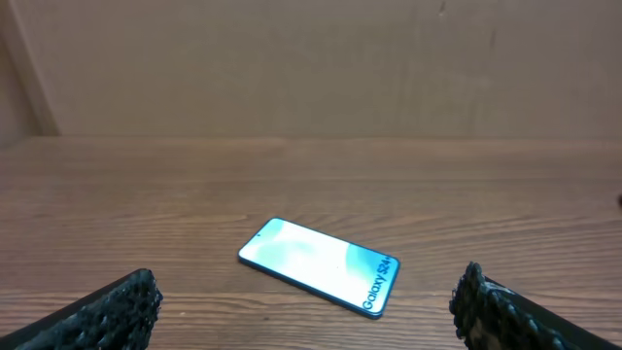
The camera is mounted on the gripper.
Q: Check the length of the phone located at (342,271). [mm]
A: Maybe 155 mm.
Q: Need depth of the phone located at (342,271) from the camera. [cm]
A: I'd estimate 31.1 cm.
